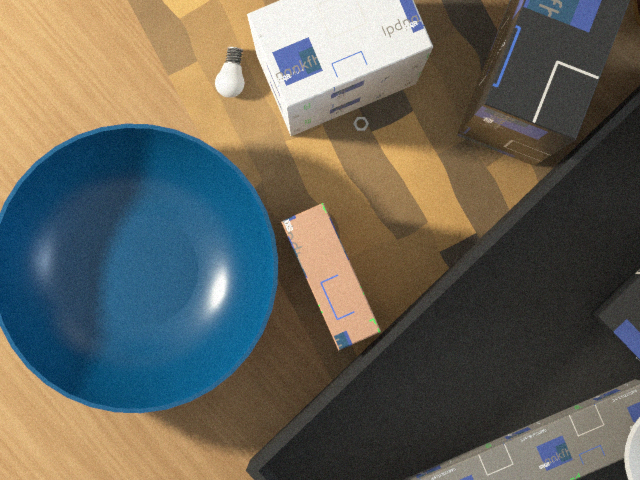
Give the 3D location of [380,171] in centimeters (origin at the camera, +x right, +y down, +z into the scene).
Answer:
(4.3, -4.9, 114.9)

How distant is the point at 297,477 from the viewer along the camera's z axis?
1.139m

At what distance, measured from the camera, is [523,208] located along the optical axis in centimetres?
107.4

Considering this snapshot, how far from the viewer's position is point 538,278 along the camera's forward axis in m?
1.144

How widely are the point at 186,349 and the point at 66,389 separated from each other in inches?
3.65

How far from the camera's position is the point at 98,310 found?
114.1 cm

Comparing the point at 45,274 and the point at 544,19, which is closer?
the point at 544,19

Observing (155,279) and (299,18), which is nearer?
(299,18)

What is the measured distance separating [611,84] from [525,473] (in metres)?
0.284

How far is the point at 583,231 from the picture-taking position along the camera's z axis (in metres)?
1.146

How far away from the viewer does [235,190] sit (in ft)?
3.649

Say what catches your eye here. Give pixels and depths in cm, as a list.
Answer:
- bulb (231, 74): 113.2 cm

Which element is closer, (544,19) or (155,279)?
(544,19)

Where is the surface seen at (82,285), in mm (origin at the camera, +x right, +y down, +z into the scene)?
(-168, 32, 1141)

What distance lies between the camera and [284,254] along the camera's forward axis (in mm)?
1147

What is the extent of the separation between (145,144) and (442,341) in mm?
250

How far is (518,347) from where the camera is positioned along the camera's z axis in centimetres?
114.2

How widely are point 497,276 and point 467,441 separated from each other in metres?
0.119
